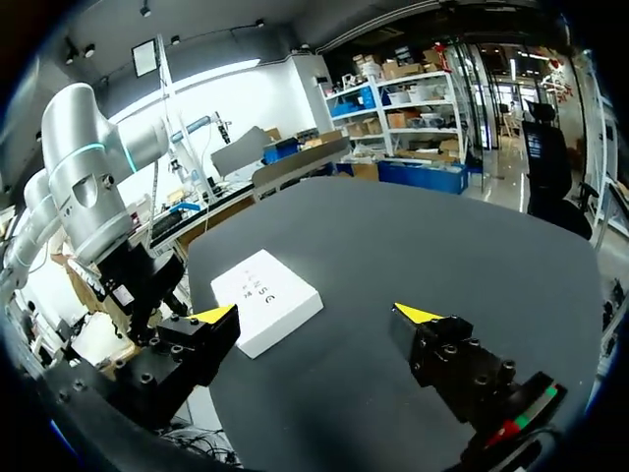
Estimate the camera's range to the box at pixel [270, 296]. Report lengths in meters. Close to 0.297 m.
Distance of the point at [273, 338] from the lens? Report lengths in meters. It's about 0.258 m away.
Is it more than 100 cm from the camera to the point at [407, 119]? yes
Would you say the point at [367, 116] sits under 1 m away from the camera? no
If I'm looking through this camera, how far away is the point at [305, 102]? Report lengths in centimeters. Looks like 325.9 cm.
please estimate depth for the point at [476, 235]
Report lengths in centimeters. I'd estimate 32.1 cm.
